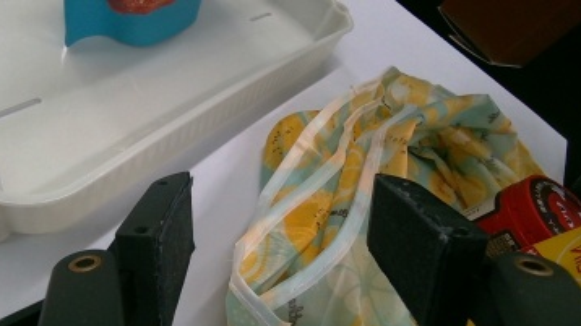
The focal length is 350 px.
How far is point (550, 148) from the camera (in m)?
0.434
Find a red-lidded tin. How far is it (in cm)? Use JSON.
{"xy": [534, 210], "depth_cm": 19.4}
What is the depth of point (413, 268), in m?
0.080
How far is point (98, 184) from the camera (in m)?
0.143
